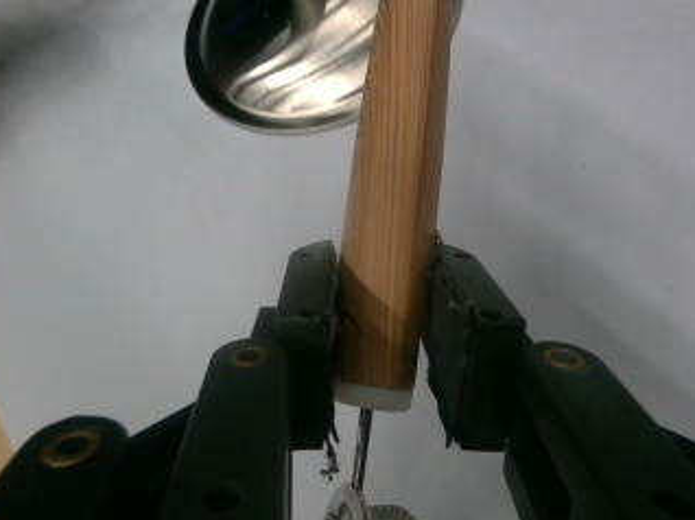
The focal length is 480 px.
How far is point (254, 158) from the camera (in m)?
0.228
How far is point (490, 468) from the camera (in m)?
0.161
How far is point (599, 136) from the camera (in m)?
0.186
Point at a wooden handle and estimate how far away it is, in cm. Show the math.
Location: (387, 239)
Opposite edges: (348, 196), (435, 207)
Apparent size = √((435 - 348)² + (207 - 196)²) = 88 px
Actual size ≈ 1.8 cm
Depth = focal length · actual size / apparent size = 480 · 1.8 / 88 = 9.8 cm
